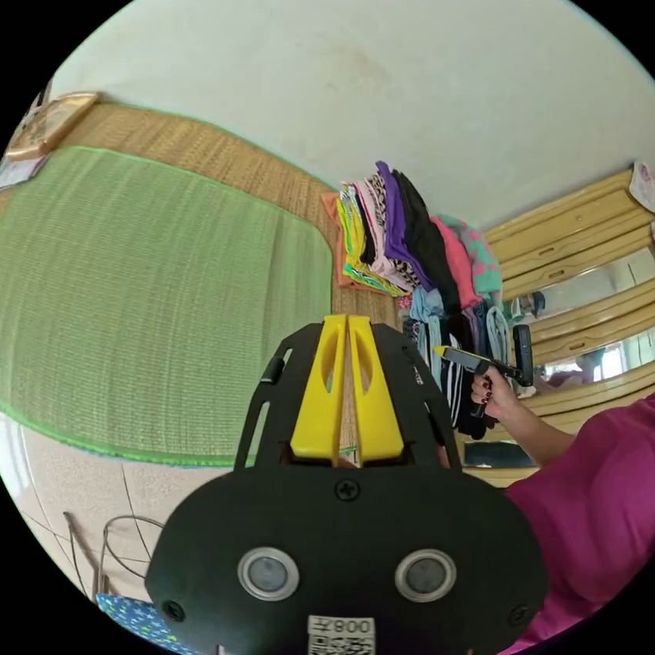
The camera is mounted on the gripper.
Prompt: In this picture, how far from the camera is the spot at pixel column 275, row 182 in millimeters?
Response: 733

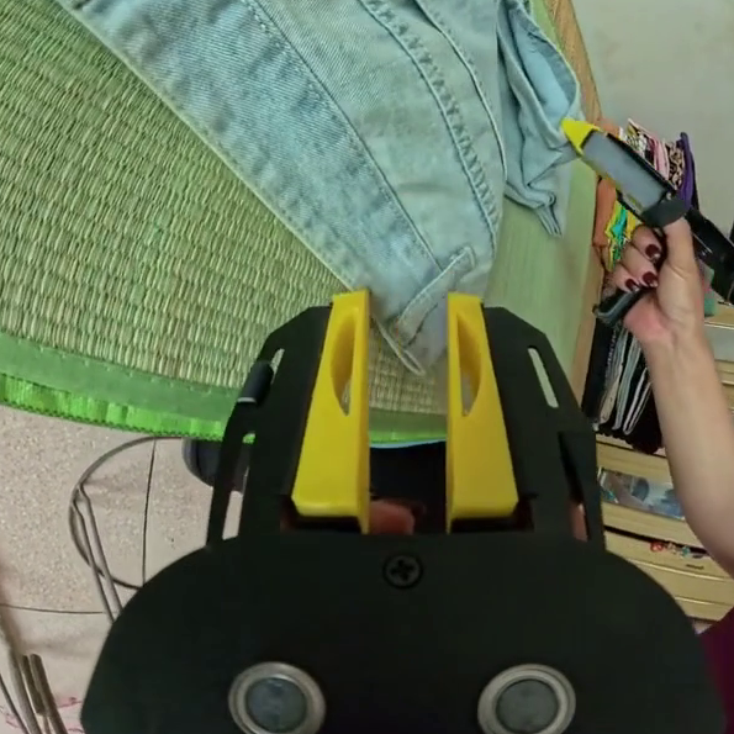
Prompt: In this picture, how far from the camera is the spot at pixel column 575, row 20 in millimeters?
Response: 498

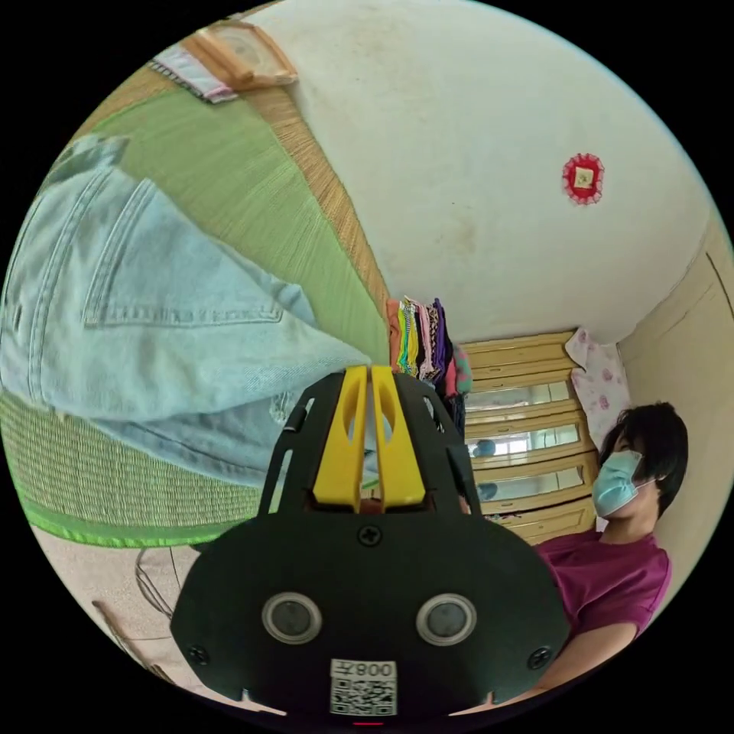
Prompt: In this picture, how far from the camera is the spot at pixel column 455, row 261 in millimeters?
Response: 1083

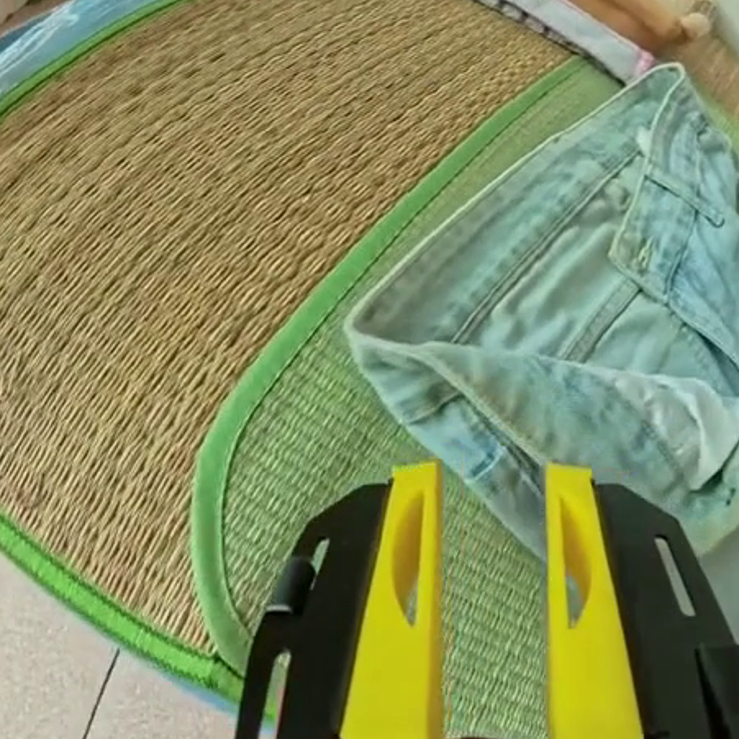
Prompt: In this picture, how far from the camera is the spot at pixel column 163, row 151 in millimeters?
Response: 272

